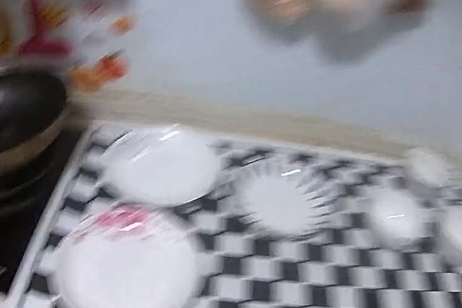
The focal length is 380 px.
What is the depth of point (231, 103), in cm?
79.2
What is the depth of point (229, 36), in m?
0.677
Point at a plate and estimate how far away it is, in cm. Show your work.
Position in the image: (127, 273)
Opposite edges: (55, 269), (200, 269)
Span in pixels = 200 - 55 = 145 px
True span ≈ 21.9 cm
Depth = focal length × true span / span in pixels = 380 × 21.9 / 145 = 57.4 cm
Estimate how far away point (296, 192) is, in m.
0.697
